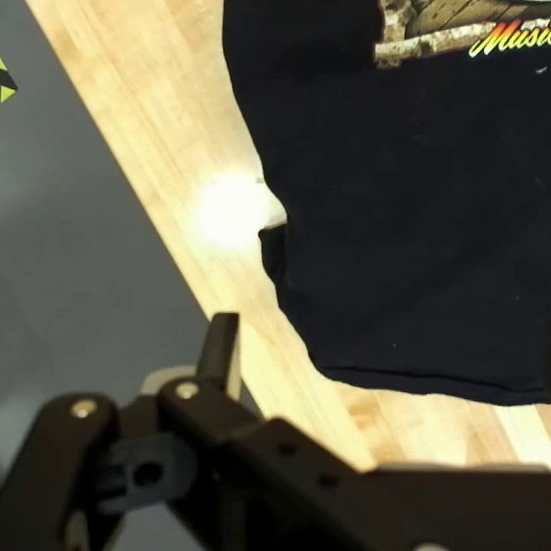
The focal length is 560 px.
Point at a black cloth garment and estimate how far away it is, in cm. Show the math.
Position in the image: (495, 182)
Edge pixels: (478, 400), (504, 52)
Apparent span = √((504 - 478)² + (400 - 52)²) = 349 px
Actual span ≈ 21.9 cm
Depth = focal length · actual span / apparent span = 560 · 21.9 / 349 = 35.1 cm
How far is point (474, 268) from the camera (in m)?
0.361
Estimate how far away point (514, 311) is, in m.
0.360
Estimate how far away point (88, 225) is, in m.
1.554
